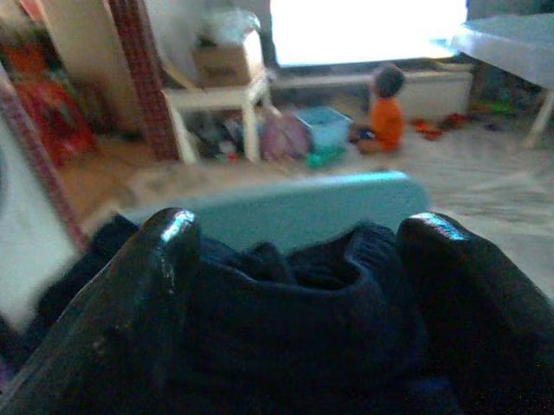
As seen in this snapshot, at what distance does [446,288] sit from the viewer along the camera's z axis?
3.05 inches

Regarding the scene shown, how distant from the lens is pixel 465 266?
0.235ft

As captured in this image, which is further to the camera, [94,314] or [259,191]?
[259,191]

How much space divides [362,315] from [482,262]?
0.307 ft

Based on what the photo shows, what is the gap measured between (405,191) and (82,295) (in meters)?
0.361

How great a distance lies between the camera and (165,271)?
0.241 feet

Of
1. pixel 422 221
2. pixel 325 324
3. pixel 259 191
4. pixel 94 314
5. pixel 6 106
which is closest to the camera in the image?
pixel 94 314

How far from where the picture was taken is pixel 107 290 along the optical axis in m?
0.063

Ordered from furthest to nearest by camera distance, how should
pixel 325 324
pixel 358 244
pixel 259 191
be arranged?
pixel 259 191 → pixel 358 244 → pixel 325 324

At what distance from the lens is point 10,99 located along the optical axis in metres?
1.025

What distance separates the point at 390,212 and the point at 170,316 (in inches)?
13.48

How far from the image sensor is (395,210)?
1.257 feet

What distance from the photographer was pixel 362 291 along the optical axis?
0.532ft

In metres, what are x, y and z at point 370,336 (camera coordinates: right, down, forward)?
(0.040, 0.058, 0.156)

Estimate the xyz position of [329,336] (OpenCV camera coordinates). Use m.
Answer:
(0.022, 0.058, 0.157)

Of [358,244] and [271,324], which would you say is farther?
[358,244]

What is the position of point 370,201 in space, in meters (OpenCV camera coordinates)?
(0.097, -0.006, 0.378)

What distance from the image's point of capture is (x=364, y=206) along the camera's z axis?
378mm

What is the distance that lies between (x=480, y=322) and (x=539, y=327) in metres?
0.010

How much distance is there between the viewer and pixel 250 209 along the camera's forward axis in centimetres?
36.1

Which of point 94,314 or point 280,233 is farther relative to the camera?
point 280,233

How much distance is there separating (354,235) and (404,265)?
0.449 feet

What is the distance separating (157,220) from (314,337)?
0.102m
